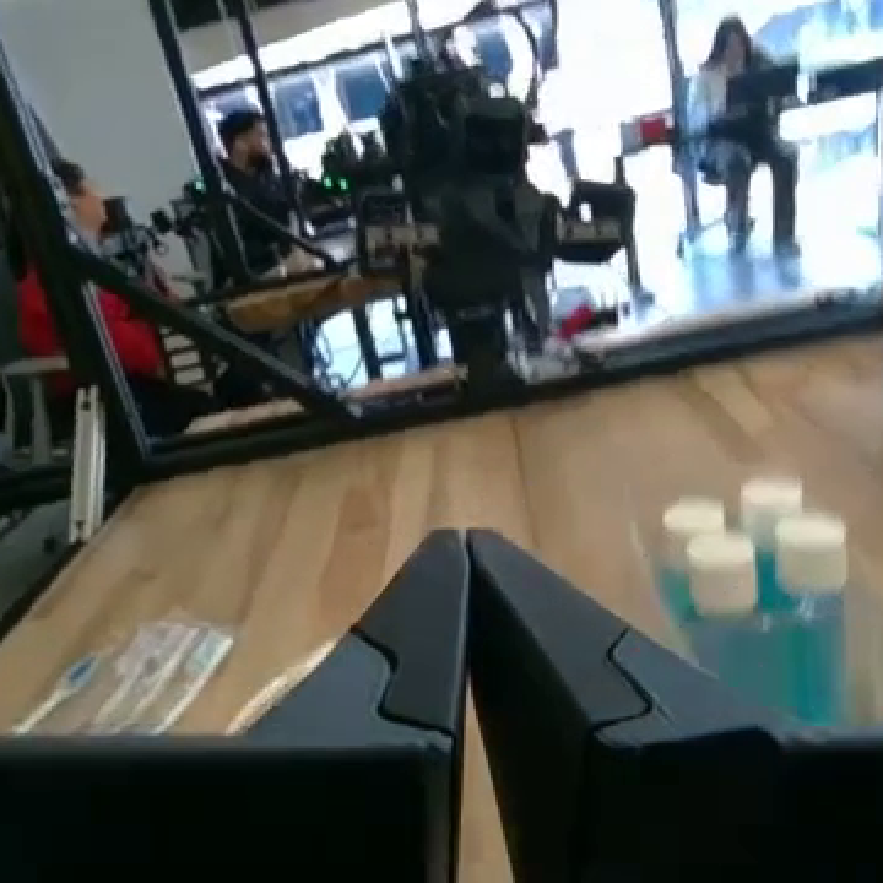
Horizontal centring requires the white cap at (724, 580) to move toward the left.
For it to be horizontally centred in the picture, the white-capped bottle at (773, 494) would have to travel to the left.
